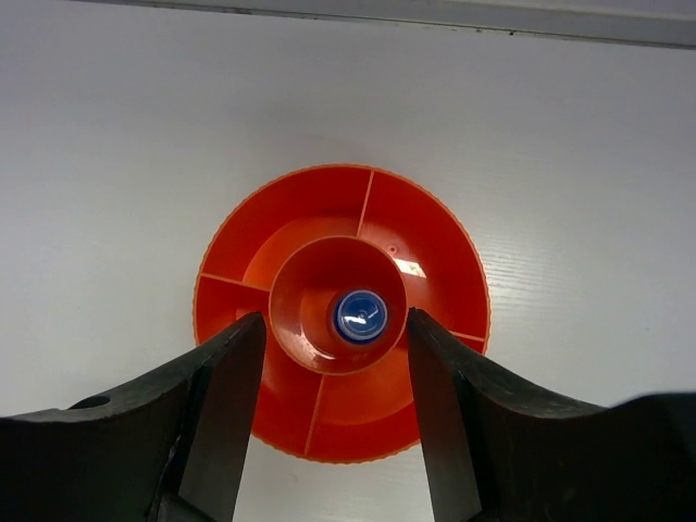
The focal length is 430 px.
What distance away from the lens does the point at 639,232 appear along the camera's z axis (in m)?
0.312

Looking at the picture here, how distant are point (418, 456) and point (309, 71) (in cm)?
29.6

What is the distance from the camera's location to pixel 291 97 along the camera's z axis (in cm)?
33.3

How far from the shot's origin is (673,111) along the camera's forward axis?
0.326 m

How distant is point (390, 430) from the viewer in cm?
23.5

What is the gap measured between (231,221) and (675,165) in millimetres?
326

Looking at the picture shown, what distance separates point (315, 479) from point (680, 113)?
0.382 m

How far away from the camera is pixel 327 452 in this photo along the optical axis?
0.684 feet

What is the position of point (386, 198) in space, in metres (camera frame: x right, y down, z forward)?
(0.020, -0.036, 0.235)

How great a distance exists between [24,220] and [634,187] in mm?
458

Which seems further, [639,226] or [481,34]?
[481,34]

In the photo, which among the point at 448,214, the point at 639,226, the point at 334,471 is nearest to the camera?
the point at 448,214

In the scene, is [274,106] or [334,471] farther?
[274,106]

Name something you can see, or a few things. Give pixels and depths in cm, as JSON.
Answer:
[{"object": "tub", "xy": [435, 251], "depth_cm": 24.0}]

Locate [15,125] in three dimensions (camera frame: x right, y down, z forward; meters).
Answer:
(-0.261, -0.108, 0.332)

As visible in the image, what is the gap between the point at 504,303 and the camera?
305 millimetres

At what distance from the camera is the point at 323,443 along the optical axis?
8.65 inches

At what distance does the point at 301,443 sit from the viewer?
8.20 inches
